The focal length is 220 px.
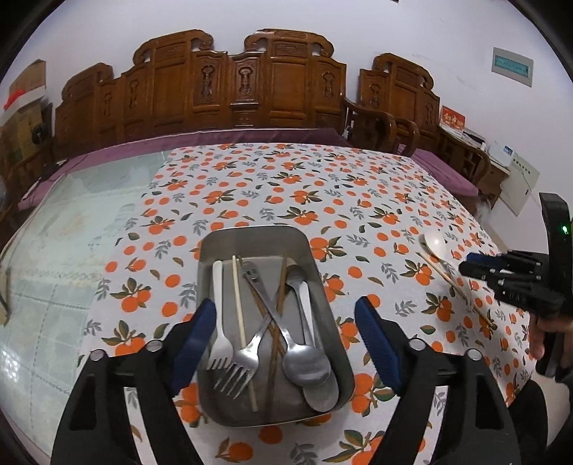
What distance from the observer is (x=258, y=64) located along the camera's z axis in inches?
36.94

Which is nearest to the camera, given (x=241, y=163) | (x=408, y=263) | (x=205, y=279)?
(x=205, y=279)

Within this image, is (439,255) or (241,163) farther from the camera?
(241,163)

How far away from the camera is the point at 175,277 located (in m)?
0.26

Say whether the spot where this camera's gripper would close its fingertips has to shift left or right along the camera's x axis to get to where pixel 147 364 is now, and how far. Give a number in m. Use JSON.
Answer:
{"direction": "left", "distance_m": 0.050}

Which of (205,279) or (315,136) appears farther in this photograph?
(315,136)

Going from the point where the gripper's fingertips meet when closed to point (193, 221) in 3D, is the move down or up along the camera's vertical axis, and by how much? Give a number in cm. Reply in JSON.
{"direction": "up", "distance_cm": 7.0}

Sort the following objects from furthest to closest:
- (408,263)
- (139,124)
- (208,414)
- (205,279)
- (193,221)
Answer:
1. (139,124)
2. (193,221)
3. (408,263)
4. (205,279)
5. (208,414)

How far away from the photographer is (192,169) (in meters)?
0.48

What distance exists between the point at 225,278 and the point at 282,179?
0.898ft

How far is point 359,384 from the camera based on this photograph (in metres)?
0.18

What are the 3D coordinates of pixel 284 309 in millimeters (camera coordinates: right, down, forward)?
(-2, 75, 243)

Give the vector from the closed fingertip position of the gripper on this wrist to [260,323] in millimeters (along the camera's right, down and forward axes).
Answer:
(-27, 52, 97)

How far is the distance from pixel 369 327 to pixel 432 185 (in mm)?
662

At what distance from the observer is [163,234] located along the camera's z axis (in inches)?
12.31

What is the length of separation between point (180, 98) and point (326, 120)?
2.881 feet

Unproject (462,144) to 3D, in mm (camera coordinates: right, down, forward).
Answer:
(1176, -659, 1002)

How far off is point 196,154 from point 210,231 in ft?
1.11

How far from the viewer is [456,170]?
1100mm

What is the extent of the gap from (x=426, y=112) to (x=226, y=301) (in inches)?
68.89

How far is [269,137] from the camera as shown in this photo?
3.253 ft

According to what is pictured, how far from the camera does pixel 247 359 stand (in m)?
0.19

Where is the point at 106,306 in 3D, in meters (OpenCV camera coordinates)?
(-0.236, 0.083, 0.210)

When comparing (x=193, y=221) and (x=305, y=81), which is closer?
(x=193, y=221)

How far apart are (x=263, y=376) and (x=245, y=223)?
0.23 metres

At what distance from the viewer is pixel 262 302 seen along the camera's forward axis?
245mm

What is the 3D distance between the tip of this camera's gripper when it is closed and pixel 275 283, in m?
0.14
